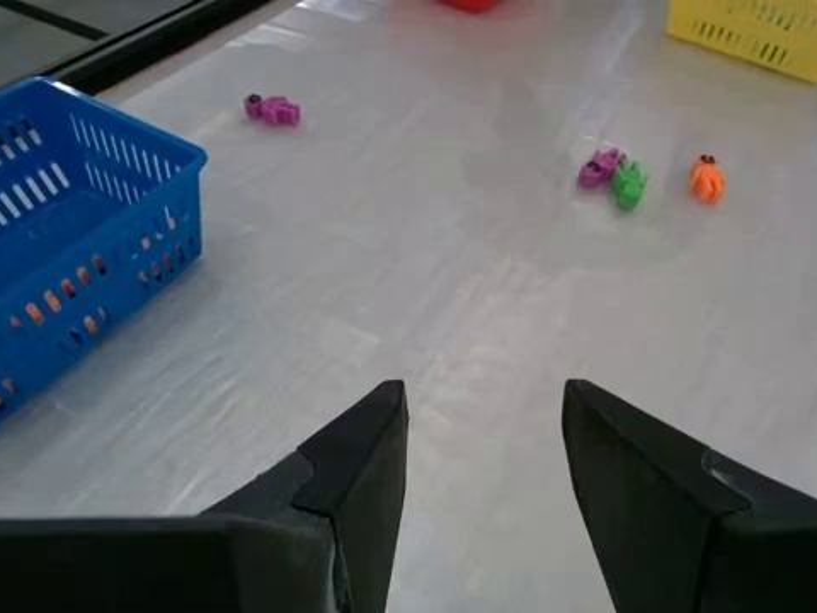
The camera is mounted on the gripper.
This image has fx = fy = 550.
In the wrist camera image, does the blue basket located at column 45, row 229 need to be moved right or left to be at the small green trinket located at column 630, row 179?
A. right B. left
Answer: A
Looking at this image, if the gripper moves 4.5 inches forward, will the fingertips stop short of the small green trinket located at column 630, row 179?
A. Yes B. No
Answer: A
